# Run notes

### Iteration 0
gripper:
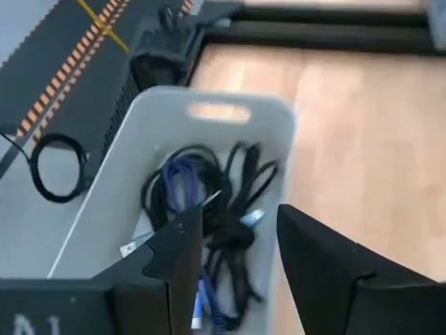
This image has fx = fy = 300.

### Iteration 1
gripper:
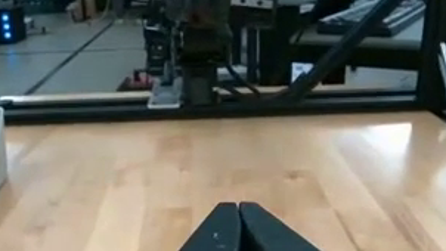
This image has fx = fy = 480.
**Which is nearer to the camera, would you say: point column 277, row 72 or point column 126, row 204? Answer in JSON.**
{"answer": "point column 126, row 204"}

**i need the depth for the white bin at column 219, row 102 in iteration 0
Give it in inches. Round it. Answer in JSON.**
{"answer_in": 10}

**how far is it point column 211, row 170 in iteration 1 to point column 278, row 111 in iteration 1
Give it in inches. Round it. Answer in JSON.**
{"answer_in": 9}

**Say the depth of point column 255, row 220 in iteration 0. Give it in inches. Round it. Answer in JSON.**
{"answer_in": 10}

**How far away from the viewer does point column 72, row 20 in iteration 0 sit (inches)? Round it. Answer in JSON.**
{"answer_in": 79}

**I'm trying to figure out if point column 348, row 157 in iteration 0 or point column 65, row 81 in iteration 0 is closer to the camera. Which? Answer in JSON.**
{"answer": "point column 348, row 157 in iteration 0"}

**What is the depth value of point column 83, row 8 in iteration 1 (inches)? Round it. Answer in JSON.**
{"answer_in": 240}

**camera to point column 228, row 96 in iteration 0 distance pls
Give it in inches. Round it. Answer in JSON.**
{"answer_in": 10}

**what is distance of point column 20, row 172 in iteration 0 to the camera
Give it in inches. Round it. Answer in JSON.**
{"answer_in": 53}

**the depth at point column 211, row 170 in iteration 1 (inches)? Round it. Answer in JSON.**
{"answer_in": 23}

